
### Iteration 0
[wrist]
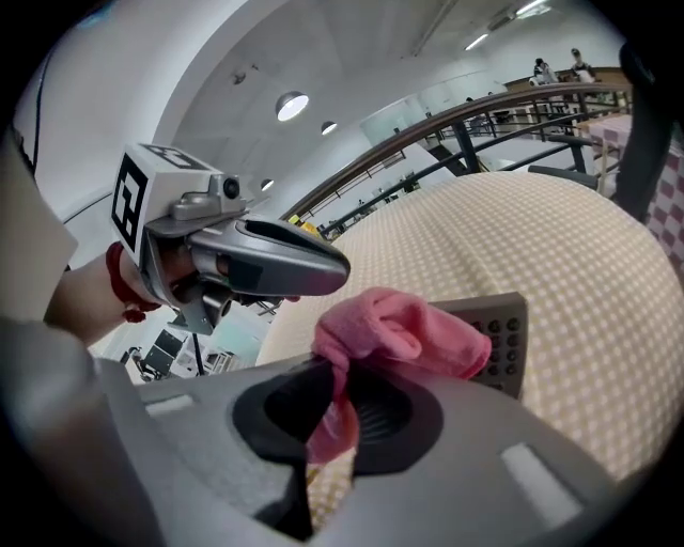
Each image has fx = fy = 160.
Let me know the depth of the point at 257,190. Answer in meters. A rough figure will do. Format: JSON {"value_m": 5.0}
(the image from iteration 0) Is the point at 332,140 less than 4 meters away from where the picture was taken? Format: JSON {"value": false}
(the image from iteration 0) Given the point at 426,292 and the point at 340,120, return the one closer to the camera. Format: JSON {"value": "point at 426,292"}

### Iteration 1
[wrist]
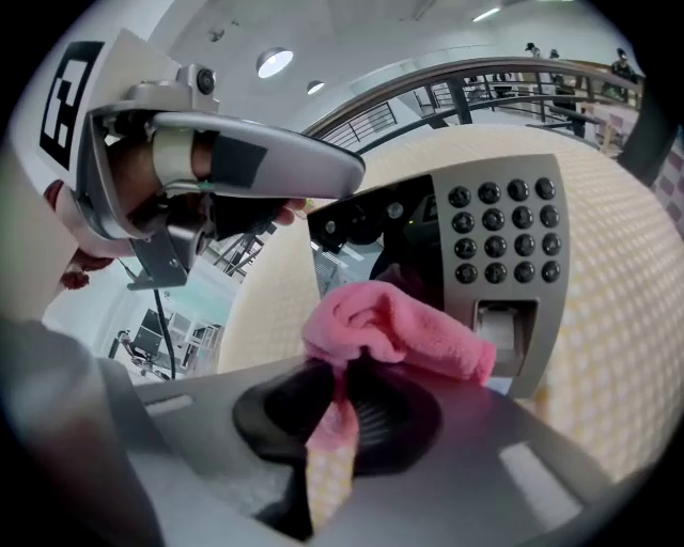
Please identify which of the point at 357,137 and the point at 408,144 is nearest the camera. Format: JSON {"value": "point at 408,144"}
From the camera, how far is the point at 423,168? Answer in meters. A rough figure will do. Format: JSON {"value_m": 0.3}
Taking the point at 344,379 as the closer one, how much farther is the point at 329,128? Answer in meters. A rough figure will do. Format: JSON {"value_m": 0.6}
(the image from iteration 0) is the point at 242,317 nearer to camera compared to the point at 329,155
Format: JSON {"value": true}
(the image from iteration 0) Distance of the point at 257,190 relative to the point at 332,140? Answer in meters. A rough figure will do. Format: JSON {"value_m": 3.3}

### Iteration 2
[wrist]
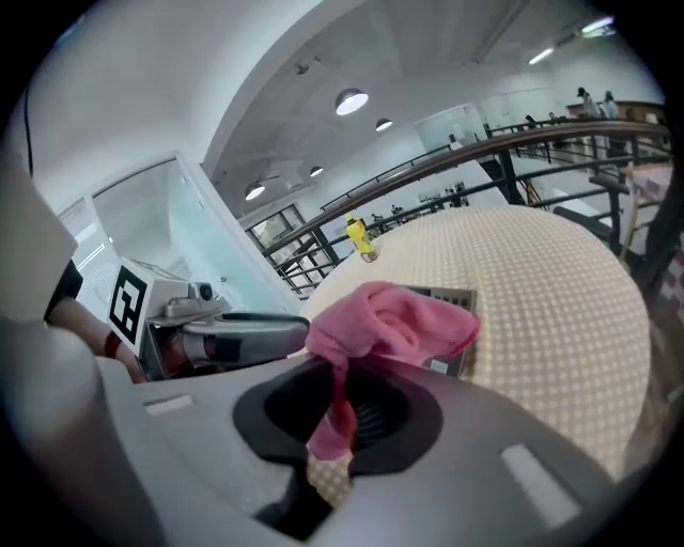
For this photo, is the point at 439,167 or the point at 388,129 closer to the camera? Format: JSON {"value": "point at 439,167"}
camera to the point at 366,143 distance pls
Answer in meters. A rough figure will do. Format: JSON {"value_m": 5.2}
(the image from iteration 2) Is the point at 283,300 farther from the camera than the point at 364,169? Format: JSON {"value": false}
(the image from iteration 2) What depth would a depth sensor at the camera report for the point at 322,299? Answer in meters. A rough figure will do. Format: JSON {"value_m": 0.7}
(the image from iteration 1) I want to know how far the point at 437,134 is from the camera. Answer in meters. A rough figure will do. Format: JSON {"value_m": 0.4}
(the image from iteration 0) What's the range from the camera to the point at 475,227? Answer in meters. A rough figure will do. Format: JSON {"value_m": 0.3}
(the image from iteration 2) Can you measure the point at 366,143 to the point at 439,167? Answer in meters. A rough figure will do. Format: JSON {"value_m": 6.2}
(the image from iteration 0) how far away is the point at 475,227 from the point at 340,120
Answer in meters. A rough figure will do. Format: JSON {"value_m": 6.6}
